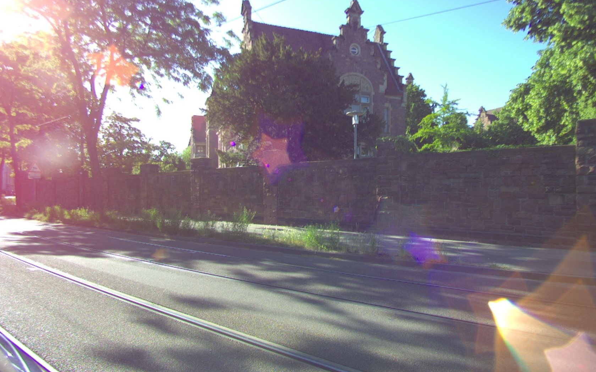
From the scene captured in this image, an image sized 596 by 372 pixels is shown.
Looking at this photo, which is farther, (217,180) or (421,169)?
(217,180)

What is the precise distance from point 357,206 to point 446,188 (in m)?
2.74

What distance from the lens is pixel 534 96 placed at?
47.5 ft

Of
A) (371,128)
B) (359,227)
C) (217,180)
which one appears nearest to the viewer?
(359,227)

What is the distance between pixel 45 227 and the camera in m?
16.4

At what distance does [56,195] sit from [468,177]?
99.5 feet

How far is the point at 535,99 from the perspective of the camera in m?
14.8

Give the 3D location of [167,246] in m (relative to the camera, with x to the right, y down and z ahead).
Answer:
(-3.73, 1.67, 10.18)

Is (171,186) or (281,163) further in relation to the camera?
(171,186)

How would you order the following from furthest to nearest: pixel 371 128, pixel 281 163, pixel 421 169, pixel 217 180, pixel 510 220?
pixel 371 128
pixel 217 180
pixel 281 163
pixel 421 169
pixel 510 220

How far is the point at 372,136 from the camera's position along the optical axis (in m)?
20.4

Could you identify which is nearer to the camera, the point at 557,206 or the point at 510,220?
the point at 557,206

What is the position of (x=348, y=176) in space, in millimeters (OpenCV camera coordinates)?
(1629, -285, 11316)

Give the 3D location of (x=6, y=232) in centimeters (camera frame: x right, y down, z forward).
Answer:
(-1138, 176, 1395)

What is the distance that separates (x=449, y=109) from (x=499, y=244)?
135ft

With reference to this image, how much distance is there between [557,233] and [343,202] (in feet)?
18.7

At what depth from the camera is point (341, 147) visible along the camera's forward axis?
20664 millimetres

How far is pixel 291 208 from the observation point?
12.9 m

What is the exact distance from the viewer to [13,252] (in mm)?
8942

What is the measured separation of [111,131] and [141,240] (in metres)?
36.8

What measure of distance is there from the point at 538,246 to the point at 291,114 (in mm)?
11709

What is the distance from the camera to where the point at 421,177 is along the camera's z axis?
986 centimetres

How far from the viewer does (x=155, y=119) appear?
20165mm
